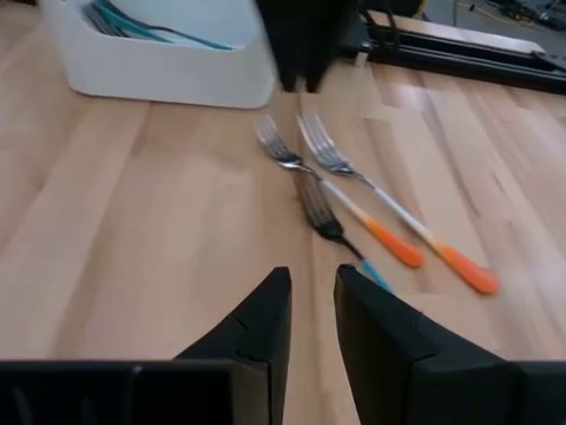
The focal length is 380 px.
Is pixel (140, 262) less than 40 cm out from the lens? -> yes
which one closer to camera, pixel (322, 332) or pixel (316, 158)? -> pixel (322, 332)
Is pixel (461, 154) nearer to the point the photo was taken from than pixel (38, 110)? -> no
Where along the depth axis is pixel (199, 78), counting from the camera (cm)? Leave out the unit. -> 33.6
